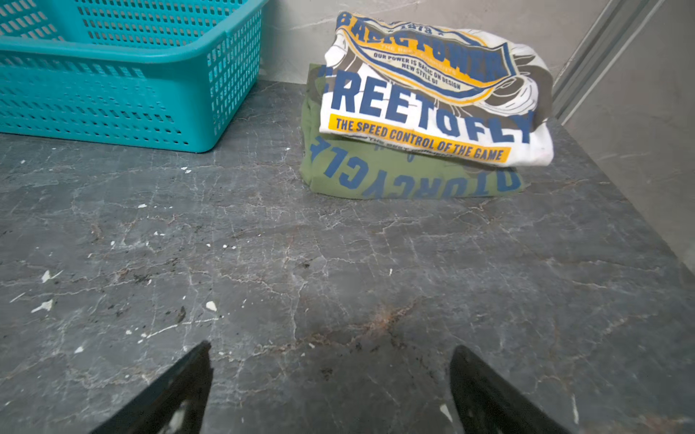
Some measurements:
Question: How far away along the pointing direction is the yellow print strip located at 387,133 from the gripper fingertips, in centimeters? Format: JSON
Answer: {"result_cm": 15}

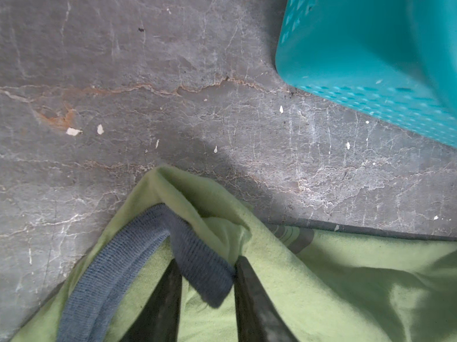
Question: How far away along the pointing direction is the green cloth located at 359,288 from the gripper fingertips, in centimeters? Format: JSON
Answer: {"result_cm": 4}

